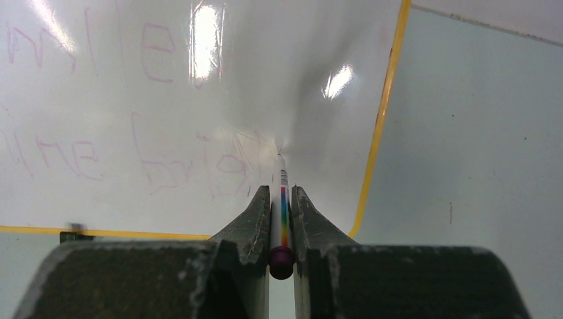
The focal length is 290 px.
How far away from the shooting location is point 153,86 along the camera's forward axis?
211mm

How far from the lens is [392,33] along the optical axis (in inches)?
7.92

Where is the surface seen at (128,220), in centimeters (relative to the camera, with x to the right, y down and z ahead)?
(-14.2, 5.4, 25.9)

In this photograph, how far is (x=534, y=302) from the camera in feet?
0.956

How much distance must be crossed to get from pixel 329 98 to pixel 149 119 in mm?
141

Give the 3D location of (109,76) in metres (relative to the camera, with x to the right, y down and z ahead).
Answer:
(-0.127, -0.062, 0.206)

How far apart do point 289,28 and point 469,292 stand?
0.198 meters

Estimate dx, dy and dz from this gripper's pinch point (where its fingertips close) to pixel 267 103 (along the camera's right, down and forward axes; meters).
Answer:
(-0.012, -0.061, 0.069)

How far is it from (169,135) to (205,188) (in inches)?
2.13

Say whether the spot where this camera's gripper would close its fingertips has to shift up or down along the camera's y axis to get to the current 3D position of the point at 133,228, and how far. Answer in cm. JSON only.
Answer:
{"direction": "down", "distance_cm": 4.6}

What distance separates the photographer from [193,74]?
208 millimetres

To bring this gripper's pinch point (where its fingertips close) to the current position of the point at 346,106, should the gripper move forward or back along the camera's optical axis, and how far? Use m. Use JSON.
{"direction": "forward", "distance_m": 0.073}

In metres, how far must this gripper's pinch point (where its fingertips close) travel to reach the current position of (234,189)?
0.109

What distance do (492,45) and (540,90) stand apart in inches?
3.68

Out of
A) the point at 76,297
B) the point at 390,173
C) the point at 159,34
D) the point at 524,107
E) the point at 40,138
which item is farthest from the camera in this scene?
the point at 524,107

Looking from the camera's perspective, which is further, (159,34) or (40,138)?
(40,138)

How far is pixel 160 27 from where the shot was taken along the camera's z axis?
0.637ft

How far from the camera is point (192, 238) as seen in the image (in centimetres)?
27.0

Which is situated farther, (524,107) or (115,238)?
(524,107)

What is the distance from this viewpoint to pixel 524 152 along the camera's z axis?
0.363 meters

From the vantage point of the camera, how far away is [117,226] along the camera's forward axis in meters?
0.262

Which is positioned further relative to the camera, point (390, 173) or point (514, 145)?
point (514, 145)

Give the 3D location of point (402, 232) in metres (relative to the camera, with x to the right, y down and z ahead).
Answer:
(0.128, 0.078, 0.309)

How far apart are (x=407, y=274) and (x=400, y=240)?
0.304m

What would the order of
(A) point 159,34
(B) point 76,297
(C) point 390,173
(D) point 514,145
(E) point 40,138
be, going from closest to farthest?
(B) point 76,297 < (A) point 159,34 < (E) point 40,138 < (C) point 390,173 < (D) point 514,145

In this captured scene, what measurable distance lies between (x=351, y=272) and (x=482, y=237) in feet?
1.173

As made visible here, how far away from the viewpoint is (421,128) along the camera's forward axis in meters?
0.365
